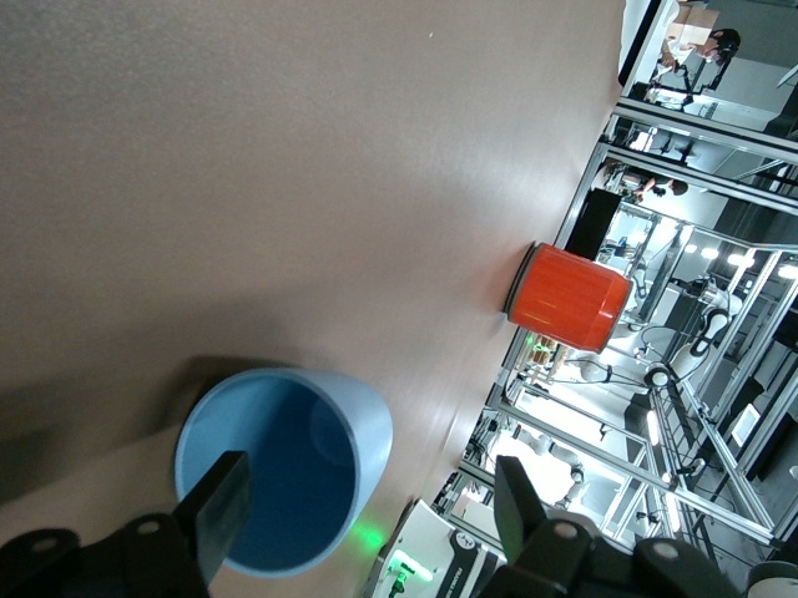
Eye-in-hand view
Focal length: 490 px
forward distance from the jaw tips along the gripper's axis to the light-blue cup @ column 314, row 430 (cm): 11.5
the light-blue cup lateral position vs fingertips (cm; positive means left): 4.1
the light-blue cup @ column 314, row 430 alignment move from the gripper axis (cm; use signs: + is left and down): (4.1, 2.1)
